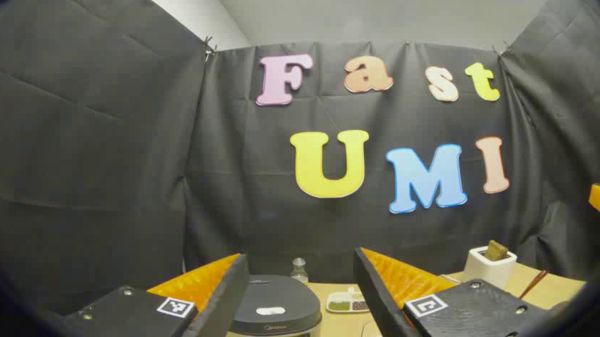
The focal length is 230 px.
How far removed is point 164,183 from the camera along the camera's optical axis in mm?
959

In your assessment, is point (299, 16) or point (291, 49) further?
point (299, 16)

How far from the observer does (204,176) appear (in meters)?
1.07

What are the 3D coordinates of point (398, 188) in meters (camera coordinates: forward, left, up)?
(0.929, -0.425, -0.108)

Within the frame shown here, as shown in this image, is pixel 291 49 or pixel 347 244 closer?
pixel 347 244

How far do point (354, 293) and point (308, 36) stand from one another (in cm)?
339.7

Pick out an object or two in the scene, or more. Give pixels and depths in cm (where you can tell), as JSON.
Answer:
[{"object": "divided dish", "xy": [347, 302], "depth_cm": 63.6}, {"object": "rice cooker", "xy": [273, 323]}, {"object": "small glass bottle", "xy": [299, 269]}]

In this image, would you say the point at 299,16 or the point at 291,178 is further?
the point at 299,16

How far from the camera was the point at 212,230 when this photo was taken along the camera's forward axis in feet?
3.35

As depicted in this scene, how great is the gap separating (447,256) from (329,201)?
640 mm

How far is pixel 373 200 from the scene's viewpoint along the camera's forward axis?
0.95 metres

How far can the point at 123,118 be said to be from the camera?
73.4 centimetres

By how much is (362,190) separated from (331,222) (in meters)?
0.21

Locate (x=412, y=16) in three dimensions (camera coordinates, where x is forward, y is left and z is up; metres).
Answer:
(1.963, -1.409, 2.064)

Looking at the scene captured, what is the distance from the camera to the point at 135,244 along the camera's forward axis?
29.35 inches

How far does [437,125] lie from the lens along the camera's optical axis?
37.57 inches

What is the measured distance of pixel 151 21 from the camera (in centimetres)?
76.0

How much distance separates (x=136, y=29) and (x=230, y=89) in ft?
2.21
